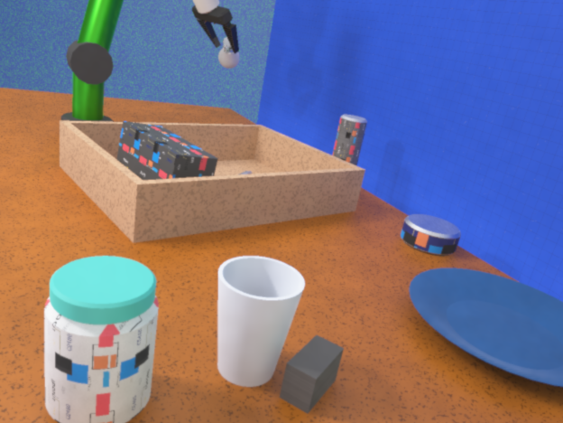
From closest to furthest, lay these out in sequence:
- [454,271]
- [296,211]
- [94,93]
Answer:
1. [454,271]
2. [296,211]
3. [94,93]

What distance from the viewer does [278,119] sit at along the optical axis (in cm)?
152.3

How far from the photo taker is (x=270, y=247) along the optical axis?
0.638 m

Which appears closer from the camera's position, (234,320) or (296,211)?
(234,320)

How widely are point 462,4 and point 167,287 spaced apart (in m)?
0.751

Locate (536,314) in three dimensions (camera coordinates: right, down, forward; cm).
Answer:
(30.4, 12.2, 57.3)

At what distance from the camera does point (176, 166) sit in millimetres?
615

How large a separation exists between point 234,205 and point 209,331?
0.804 feet

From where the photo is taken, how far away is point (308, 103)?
1365 millimetres

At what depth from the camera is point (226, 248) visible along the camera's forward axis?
613 millimetres

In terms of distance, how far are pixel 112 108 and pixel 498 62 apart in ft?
3.044

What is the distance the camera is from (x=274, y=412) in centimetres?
36.5

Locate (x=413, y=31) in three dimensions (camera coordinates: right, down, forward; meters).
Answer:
(0.273, -0.372, 0.997)

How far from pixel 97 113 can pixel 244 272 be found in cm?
70.2

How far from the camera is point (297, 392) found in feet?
1.214

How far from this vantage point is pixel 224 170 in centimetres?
91.5
